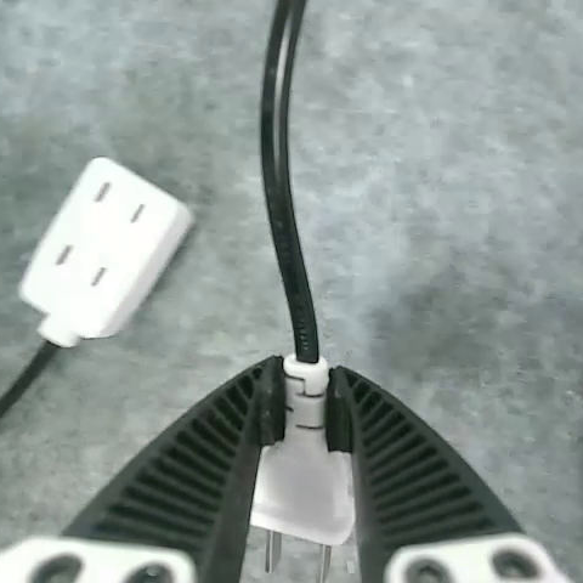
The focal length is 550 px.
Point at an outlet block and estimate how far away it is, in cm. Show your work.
Pixel: (103, 260)
Opposite edges: (47, 341), (147, 182)
Apparent size = √((147 - 47)² + (341 - 182)²) = 188 px
Actual size ≈ 5.9 cm
Depth = focal length · actual size / apparent size = 550 · 5.9 / 188 = 17.3 cm
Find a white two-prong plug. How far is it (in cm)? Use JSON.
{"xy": [303, 475], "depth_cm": 13.7}
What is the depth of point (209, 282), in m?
0.190
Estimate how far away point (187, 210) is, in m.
0.181
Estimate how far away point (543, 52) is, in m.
0.196
